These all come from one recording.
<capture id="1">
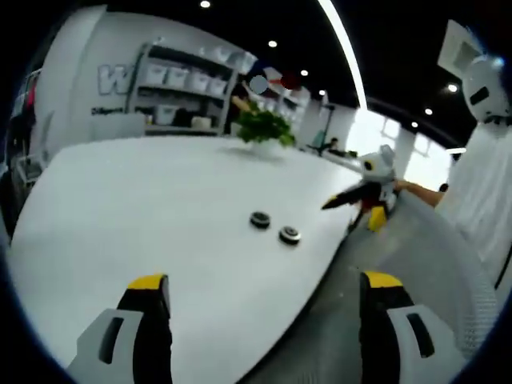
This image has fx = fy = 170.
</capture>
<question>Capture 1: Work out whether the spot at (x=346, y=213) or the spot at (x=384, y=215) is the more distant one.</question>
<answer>the spot at (x=346, y=213)</answer>
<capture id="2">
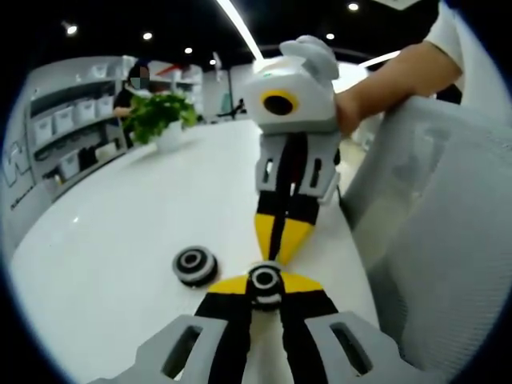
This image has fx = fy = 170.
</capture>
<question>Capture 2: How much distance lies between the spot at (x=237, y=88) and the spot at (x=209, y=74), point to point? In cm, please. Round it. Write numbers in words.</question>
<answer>ninety-six centimetres</answer>
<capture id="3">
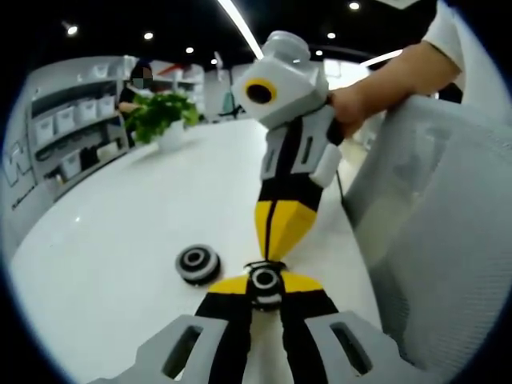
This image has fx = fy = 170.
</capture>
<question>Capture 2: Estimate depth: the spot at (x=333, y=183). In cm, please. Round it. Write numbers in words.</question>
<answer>thirteen centimetres</answer>
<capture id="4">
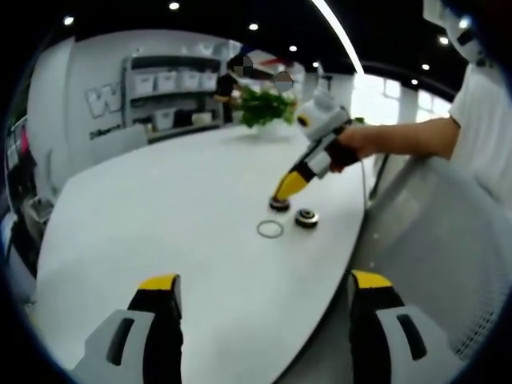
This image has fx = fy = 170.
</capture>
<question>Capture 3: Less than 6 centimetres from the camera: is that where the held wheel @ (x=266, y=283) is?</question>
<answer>no</answer>
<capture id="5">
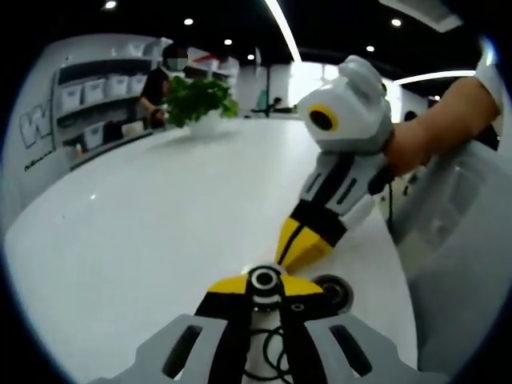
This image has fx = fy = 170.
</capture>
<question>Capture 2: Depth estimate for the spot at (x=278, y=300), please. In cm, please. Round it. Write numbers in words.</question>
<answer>eleven centimetres</answer>
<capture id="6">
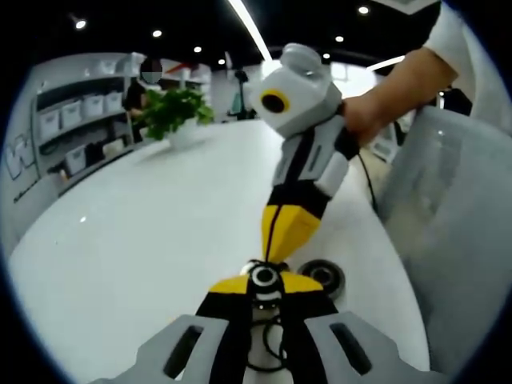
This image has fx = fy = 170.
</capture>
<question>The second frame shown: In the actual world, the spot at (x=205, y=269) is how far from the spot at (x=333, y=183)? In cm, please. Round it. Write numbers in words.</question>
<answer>thirteen centimetres</answer>
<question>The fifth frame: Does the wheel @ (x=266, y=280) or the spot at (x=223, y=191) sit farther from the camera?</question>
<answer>the spot at (x=223, y=191)</answer>
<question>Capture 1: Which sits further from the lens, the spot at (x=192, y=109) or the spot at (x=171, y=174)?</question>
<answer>the spot at (x=192, y=109)</answer>
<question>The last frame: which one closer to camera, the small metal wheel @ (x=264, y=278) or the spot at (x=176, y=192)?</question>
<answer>the small metal wheel @ (x=264, y=278)</answer>
